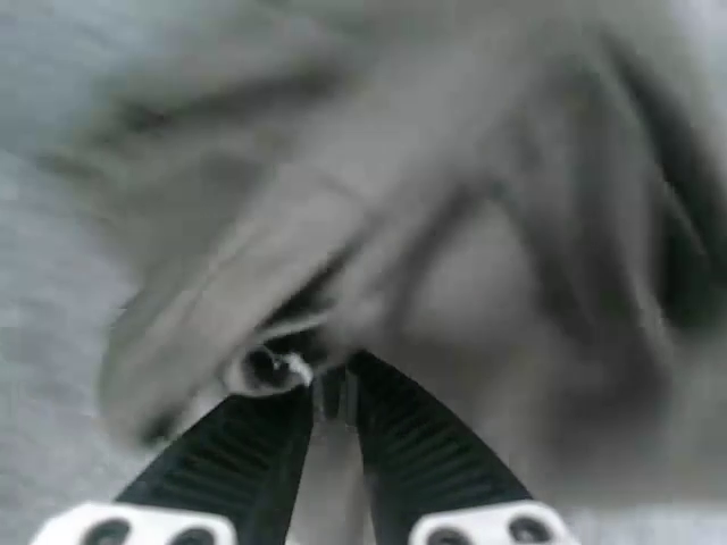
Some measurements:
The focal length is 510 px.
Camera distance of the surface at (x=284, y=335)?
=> 12.7 cm.
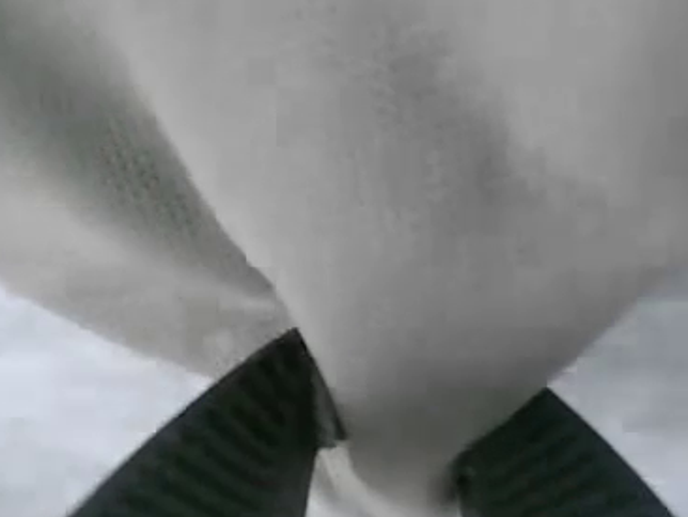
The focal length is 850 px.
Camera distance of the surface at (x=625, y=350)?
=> 13.2 cm.
